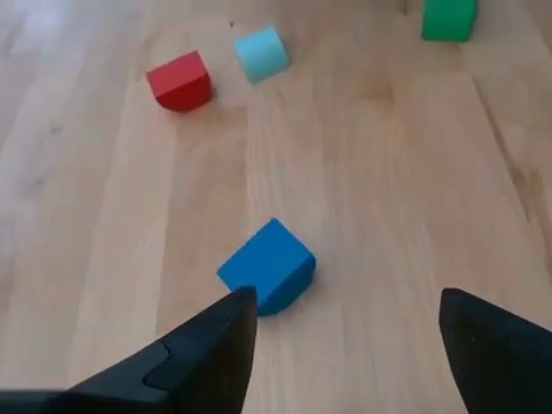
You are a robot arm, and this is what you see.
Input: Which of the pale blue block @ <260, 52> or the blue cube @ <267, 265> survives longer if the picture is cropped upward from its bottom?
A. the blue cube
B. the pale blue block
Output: B. the pale blue block
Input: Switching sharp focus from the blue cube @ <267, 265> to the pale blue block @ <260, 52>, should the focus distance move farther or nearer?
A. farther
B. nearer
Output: A. farther
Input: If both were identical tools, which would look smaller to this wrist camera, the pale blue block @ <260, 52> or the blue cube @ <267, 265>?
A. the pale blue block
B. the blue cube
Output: A. the pale blue block
